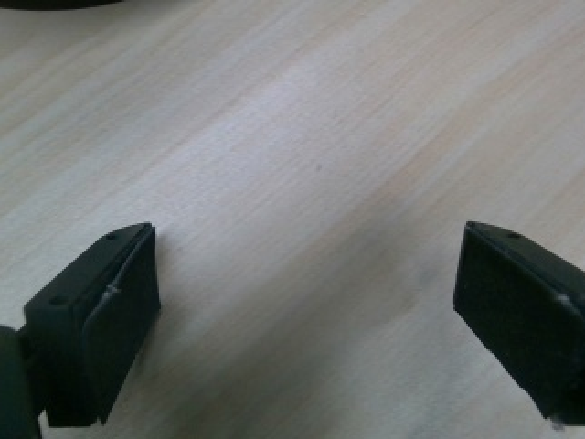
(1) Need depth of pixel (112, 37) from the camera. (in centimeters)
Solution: 11.0 cm
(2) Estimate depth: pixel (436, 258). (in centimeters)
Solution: 11.9 cm
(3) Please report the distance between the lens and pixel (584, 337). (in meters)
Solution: 0.064 m
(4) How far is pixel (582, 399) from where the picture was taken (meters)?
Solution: 0.068 m
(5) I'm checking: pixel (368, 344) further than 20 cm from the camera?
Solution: no
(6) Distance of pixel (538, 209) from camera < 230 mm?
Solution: yes
